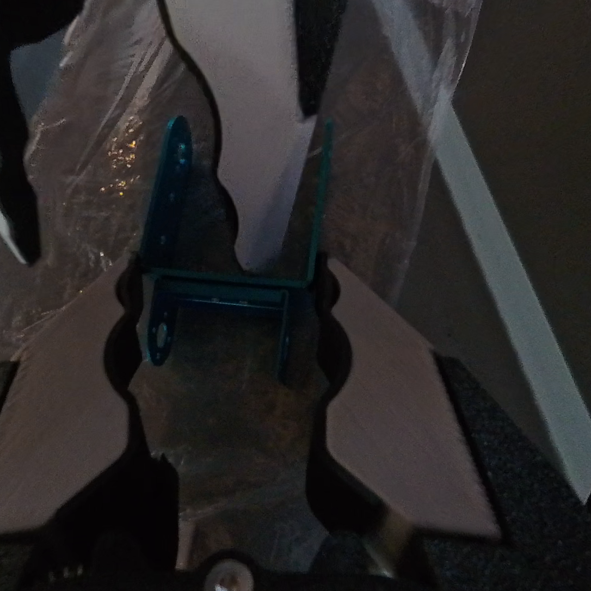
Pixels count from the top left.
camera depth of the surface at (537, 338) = 5.9 inches
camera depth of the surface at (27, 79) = 7.5 inches
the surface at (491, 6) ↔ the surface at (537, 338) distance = 5.2 inches
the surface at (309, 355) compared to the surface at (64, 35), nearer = the surface at (309, 355)
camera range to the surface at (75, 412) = 2.9 inches
